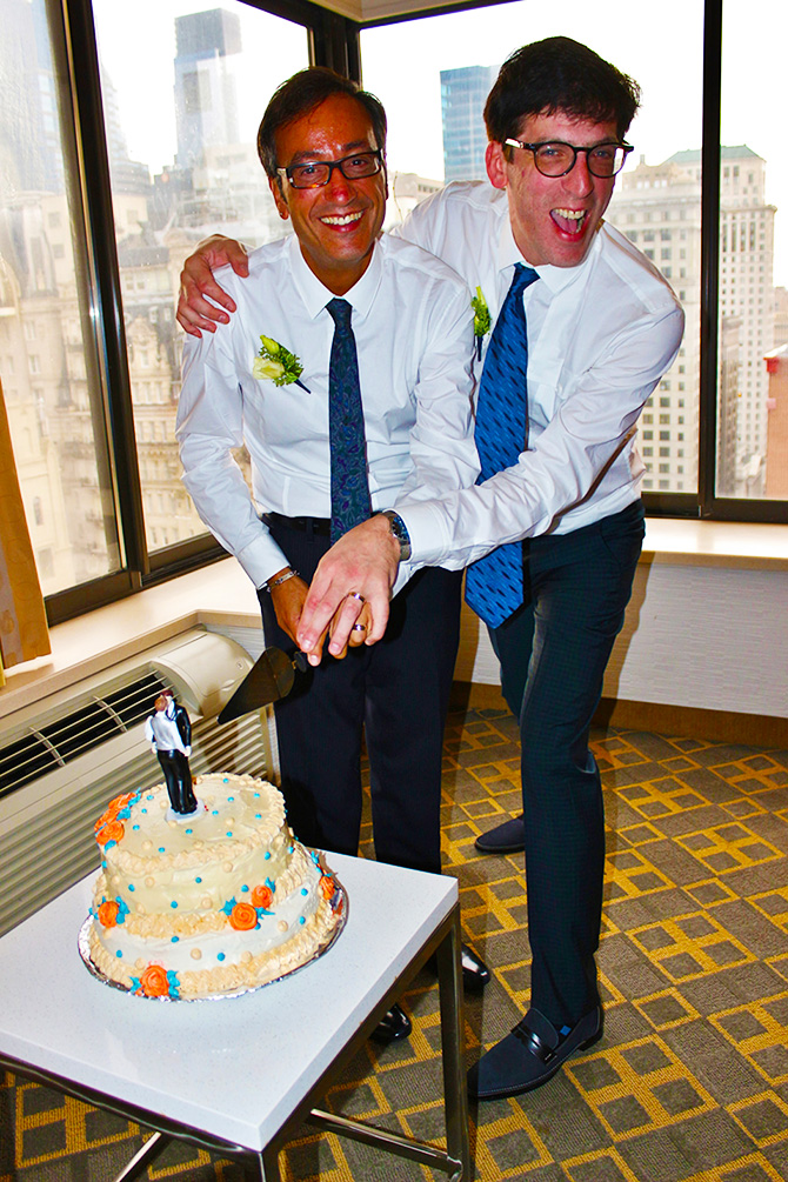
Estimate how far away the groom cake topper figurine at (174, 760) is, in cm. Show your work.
Edges: (165, 689), (177, 814)
Physical size ≈ 15.1 cm
Size in the image = √((177 - 165)² + (814 - 689)²) = 126 px
Focal length ≈ 1040 px
Distance from the camera = focal length × physical size / size in the image = 1040 × 15.1 / 126 = 124.6 cm
